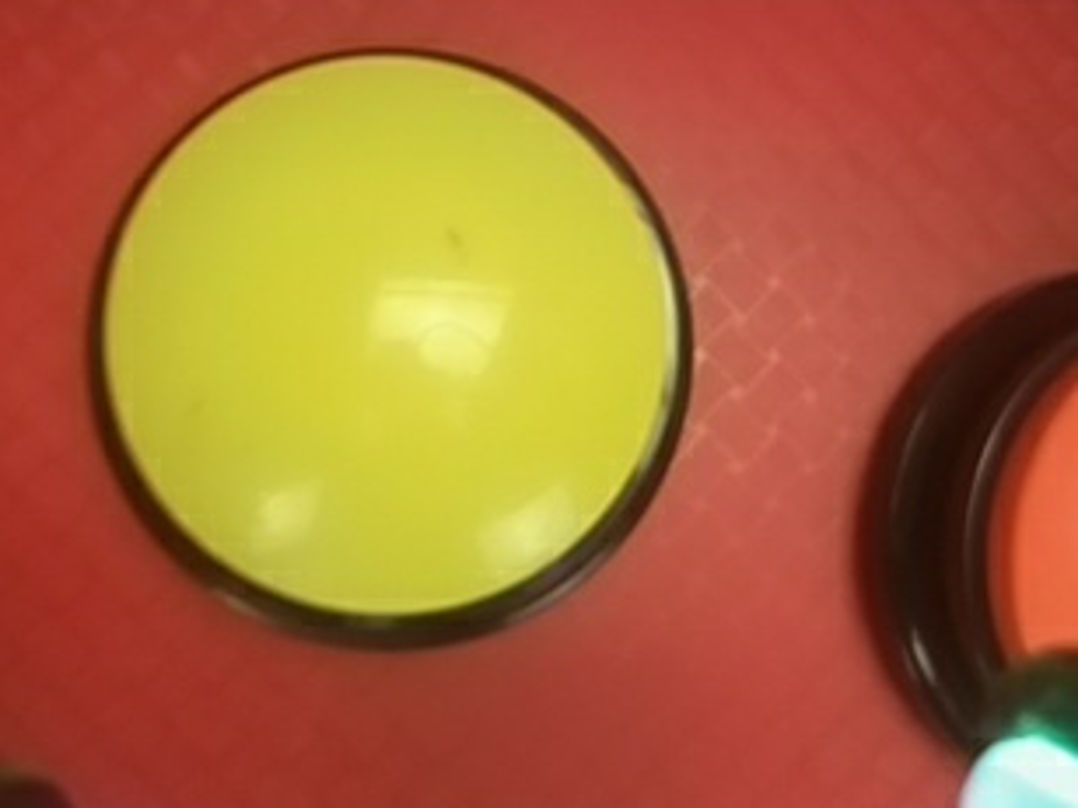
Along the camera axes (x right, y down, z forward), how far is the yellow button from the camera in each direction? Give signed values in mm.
(-20, -10, 142)

